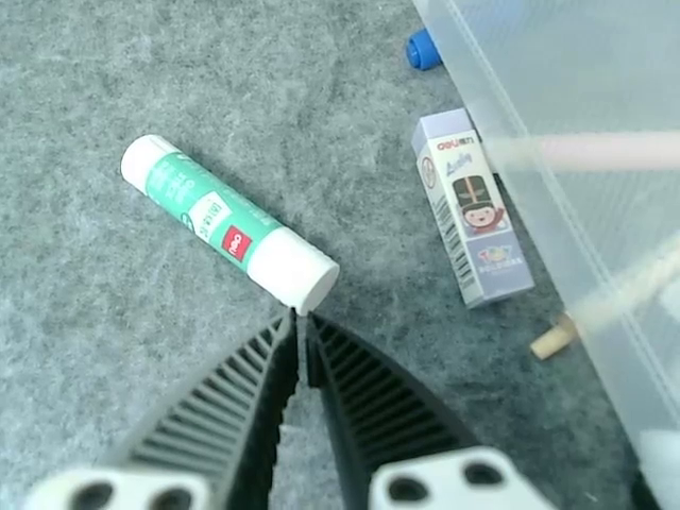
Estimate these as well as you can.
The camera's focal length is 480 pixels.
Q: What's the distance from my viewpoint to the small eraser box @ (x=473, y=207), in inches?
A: Its depth is about 6.1 in.
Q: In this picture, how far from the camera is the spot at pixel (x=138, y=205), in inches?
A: It's 7.0 in away.
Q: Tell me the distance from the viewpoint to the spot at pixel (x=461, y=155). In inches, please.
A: 6.2 in.
